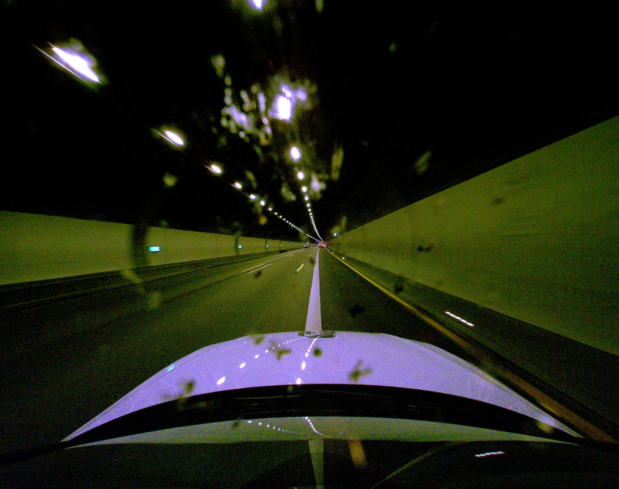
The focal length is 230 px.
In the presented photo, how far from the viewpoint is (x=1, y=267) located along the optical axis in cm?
938

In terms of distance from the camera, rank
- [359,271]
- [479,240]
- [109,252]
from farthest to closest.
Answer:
[109,252] > [359,271] > [479,240]

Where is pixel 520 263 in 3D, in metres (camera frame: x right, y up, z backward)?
(3.97, -0.39, -4.45)

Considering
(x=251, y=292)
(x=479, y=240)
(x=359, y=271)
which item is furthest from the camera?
(x=359, y=271)

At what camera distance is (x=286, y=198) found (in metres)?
33.0

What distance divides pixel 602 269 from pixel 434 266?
14.4 feet

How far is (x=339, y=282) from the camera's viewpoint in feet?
30.8

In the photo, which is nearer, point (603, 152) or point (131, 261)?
point (603, 152)

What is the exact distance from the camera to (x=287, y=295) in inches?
272

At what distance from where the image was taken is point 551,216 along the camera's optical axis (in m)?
3.88

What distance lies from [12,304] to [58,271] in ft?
25.7

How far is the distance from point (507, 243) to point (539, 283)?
102 centimetres

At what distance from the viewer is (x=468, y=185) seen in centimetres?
577

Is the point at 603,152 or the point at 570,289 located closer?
the point at 603,152

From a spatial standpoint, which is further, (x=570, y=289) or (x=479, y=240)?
(x=479, y=240)

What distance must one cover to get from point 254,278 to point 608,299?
10.1 meters

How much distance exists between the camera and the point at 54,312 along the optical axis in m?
5.31

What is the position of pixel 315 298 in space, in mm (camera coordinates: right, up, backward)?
(58, -1570, -6665)

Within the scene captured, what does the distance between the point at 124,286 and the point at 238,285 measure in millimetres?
4368

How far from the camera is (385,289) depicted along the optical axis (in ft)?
26.0

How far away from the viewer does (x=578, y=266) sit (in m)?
3.46

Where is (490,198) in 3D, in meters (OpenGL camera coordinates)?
(3.94, 0.98, -5.16)

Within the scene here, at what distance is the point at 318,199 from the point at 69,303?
24.0 meters
